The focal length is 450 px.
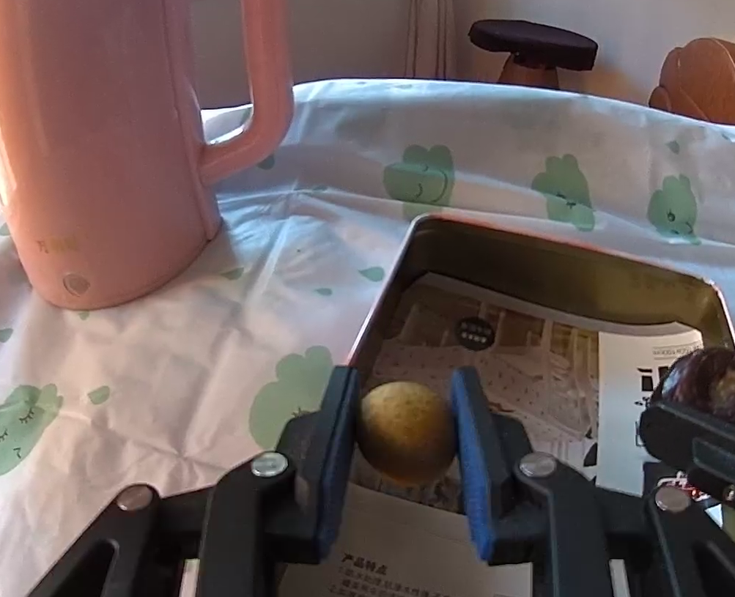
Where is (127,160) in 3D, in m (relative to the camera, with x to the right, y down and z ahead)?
(-0.122, -0.067, 0.194)

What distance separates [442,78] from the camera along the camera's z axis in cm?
206.2

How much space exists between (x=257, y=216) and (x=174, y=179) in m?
0.067

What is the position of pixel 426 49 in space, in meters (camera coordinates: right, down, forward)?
(0.278, -1.232, 1.962)

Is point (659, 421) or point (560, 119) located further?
point (560, 119)

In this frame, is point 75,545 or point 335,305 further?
point 335,305

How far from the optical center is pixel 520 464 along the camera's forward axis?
0.079 m

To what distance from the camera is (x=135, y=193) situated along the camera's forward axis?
20.5 cm

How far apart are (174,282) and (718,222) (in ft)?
1.230

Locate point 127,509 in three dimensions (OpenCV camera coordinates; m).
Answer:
(-0.044, 0.039, 0.067)

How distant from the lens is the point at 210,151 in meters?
0.236

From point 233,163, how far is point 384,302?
13.6 cm

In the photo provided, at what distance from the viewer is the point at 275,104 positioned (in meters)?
0.224

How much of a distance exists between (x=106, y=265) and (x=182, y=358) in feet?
0.231

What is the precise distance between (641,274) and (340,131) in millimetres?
204

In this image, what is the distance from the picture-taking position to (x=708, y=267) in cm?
23.8

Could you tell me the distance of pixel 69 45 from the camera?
145 millimetres

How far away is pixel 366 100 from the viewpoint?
28.9cm

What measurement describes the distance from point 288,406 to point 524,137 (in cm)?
23.0

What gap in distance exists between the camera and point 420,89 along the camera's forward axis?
0.295m

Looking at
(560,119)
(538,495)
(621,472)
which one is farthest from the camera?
(560,119)

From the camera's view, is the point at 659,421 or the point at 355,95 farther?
the point at 355,95

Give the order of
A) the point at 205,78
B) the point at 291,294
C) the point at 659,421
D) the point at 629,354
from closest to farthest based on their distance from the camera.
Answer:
the point at 659,421, the point at 629,354, the point at 291,294, the point at 205,78
